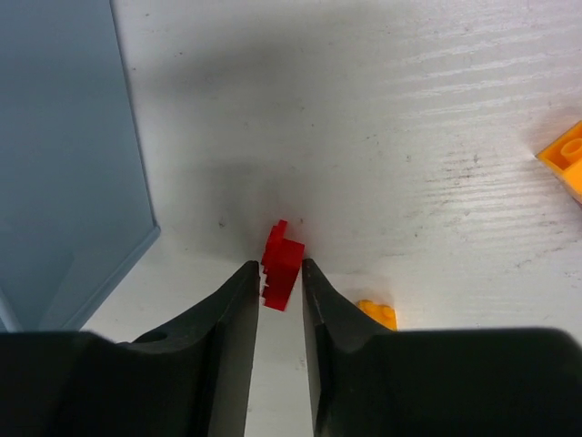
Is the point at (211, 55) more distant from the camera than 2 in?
yes
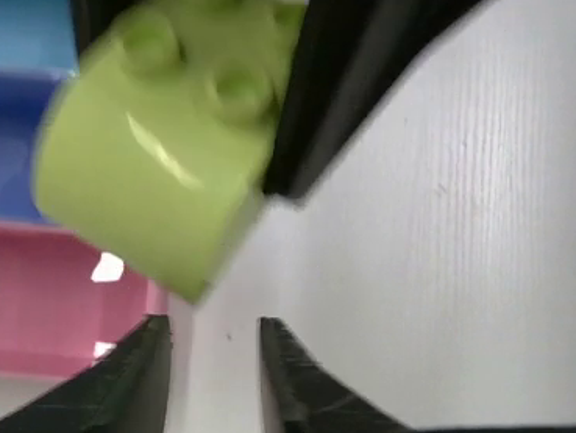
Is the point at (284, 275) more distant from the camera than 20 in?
no
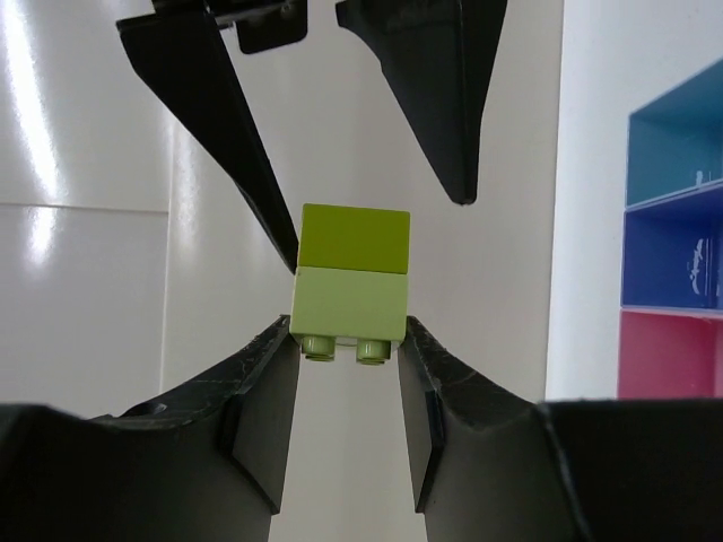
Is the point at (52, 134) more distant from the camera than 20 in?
yes
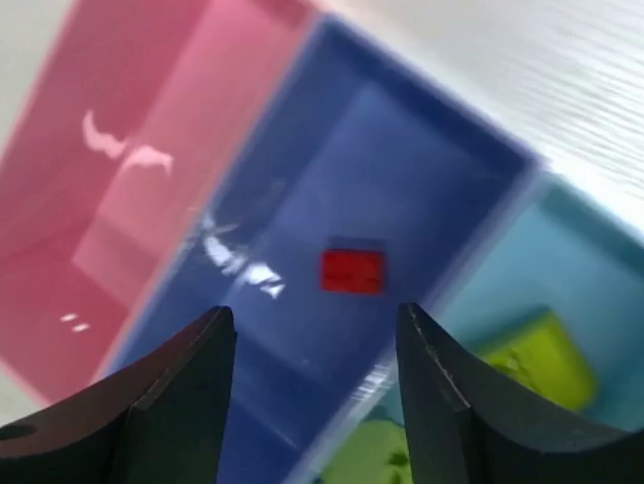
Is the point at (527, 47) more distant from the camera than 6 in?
yes
